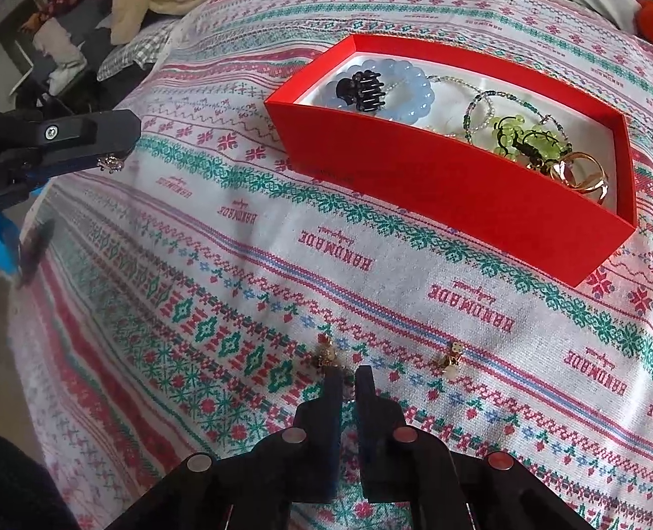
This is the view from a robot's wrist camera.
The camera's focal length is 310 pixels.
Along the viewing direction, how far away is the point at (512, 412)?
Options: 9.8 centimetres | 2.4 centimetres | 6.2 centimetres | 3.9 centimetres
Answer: 9.8 centimetres
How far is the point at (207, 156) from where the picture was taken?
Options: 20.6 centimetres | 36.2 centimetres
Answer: 20.6 centimetres
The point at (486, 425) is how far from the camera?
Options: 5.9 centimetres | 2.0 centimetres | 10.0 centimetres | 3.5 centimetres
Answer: 10.0 centimetres
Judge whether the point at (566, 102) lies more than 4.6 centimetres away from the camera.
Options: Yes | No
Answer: Yes
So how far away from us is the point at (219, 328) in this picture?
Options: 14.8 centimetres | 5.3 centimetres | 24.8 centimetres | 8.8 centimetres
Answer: 14.8 centimetres
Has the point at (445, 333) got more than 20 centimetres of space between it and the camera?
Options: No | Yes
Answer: No
